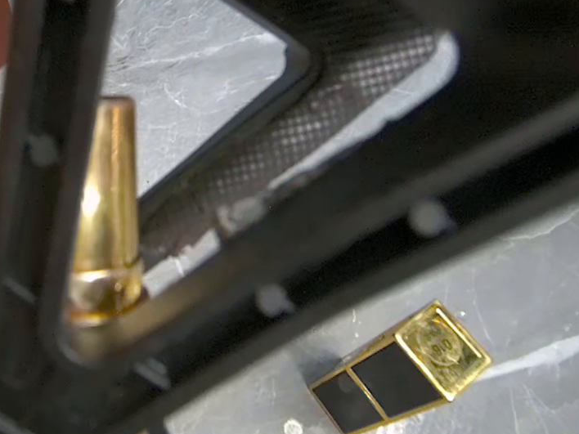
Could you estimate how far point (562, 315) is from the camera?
34.3cm

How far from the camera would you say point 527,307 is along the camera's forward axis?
338mm

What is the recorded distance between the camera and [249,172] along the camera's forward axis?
0.325 feet

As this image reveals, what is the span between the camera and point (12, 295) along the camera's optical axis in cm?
5.4

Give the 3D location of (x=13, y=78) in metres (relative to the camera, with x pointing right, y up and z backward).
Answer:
(-0.024, 0.011, -0.043)

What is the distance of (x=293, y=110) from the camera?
0.100 metres

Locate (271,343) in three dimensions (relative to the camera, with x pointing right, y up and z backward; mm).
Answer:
(-2, -11, -60)

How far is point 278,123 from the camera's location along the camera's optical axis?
10.0 centimetres

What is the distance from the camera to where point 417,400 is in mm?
224

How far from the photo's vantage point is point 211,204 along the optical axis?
0.098m

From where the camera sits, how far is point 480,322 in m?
0.324
